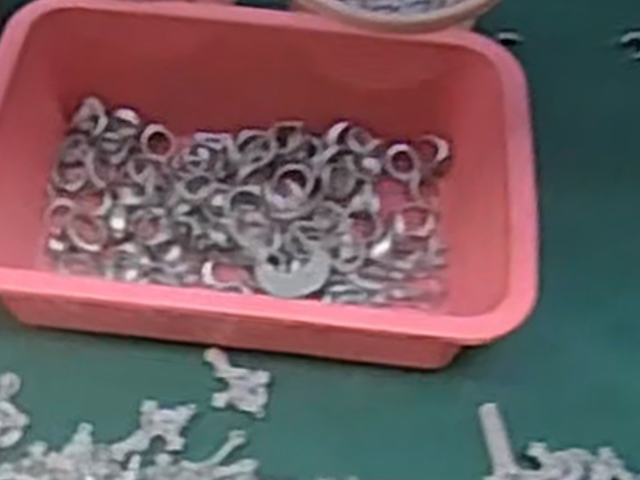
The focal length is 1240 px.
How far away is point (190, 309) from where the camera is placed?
68.0 centimetres

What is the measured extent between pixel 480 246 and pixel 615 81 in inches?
8.81

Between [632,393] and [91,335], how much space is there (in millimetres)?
297

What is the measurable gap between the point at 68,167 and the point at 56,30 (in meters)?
0.082

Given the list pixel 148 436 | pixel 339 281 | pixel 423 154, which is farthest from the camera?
pixel 423 154

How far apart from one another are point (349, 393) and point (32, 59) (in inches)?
10.69

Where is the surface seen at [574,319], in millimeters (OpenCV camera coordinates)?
(142, 44, 702)

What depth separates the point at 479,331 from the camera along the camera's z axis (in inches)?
25.39

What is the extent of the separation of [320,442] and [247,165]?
19.0 centimetres

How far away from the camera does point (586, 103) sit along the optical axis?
2.740ft

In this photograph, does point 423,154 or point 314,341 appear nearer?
point 314,341

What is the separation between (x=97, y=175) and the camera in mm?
743

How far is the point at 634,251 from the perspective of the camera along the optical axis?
74.7 cm

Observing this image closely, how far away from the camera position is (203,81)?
2.575 feet

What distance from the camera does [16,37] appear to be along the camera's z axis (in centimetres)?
71.9

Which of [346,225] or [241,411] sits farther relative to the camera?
[346,225]

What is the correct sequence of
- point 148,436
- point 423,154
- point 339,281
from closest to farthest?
point 148,436 < point 339,281 < point 423,154

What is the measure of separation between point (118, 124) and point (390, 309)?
219 mm

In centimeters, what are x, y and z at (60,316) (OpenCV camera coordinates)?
(-14.1, 4.2, 66.8)

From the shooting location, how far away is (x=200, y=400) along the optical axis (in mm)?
660

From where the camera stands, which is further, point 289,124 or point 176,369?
point 289,124

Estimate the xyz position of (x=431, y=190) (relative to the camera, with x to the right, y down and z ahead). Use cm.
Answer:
(6.9, -3.0, 77.0)

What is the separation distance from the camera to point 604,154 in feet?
2.630
